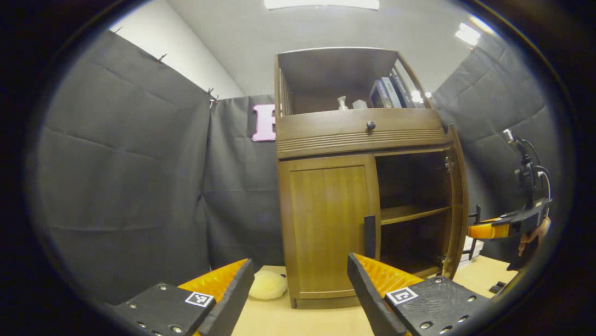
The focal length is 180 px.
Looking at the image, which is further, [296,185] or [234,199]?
[234,199]

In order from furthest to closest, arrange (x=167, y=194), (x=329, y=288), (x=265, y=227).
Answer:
(x=265, y=227) → (x=167, y=194) → (x=329, y=288)

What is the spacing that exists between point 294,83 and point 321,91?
16.7 centimetres

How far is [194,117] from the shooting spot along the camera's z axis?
3.616ft

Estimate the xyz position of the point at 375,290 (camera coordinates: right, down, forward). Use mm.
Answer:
(50, 89, 79)

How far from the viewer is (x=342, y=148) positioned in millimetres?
536

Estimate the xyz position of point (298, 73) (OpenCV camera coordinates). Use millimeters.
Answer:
(5, -599, 854)

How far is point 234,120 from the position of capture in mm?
1232

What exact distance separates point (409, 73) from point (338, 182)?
724 millimetres

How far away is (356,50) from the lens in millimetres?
630

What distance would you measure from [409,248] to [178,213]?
1284 millimetres

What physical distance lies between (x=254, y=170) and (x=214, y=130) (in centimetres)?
48.8

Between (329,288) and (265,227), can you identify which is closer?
(329,288)

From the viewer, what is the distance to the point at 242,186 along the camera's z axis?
3.601 ft

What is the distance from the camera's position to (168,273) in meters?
0.56

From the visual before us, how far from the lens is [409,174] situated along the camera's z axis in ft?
2.40

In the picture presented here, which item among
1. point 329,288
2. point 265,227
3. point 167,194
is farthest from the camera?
point 265,227

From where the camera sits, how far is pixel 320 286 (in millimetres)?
450

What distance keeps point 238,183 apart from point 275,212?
0.32 metres

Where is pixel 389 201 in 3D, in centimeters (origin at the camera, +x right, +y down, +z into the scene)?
(44.6, 18.3, 75.6)

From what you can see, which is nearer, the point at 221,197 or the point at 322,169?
the point at 322,169

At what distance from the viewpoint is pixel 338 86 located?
3.097ft

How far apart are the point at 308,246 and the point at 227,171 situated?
2.771 feet
